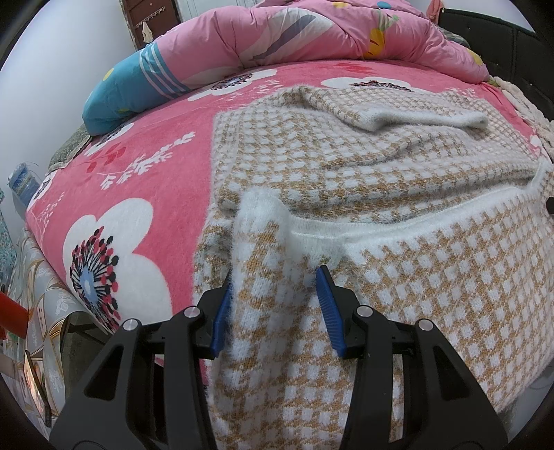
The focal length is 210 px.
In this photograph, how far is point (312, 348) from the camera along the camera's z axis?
9.6cm

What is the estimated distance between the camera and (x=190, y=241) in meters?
0.157

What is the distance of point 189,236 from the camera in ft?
0.524

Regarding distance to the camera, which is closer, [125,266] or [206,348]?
[206,348]

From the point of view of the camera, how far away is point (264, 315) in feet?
0.285

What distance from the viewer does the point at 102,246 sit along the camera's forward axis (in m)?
0.170

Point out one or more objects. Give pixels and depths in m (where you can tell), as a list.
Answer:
- tan-and-white checked sweater (346, 166): 0.145 m
- rolled pink quilt (294, 31)
- blue striped pillow (121, 97): 0.455 m
- pink flowered bed cover (145, 180): 0.228 m

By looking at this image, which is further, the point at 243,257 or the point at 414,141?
the point at 414,141

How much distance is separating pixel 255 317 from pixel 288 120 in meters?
0.165

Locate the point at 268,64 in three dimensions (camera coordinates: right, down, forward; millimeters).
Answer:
(-32, -514, 565)

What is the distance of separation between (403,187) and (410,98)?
16.9cm

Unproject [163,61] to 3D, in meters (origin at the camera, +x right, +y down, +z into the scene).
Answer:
(-0.333, -0.461, 0.417)

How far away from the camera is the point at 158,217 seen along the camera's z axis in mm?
180

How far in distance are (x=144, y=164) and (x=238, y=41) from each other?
0.499 meters

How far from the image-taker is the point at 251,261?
0.306 feet

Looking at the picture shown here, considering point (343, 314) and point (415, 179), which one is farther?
point (415, 179)

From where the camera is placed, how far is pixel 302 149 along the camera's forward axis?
0.157 meters

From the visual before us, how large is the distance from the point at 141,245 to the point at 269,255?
138 millimetres
